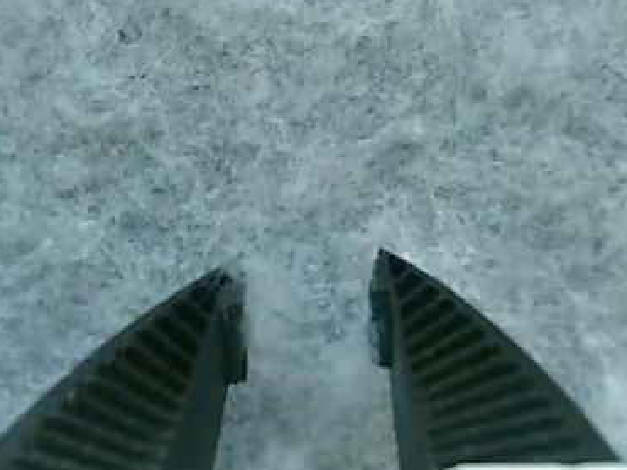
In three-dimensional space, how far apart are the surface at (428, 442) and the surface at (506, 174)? Straight line: 5.2 cm.
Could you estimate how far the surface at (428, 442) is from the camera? 9.5 cm or so.
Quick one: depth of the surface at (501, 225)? Estimated at 12.9 cm.
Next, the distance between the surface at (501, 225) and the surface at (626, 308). Around 2.4 cm.
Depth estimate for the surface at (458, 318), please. Roughly 11.6 cm.
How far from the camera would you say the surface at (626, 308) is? 12.8 cm, roughly.
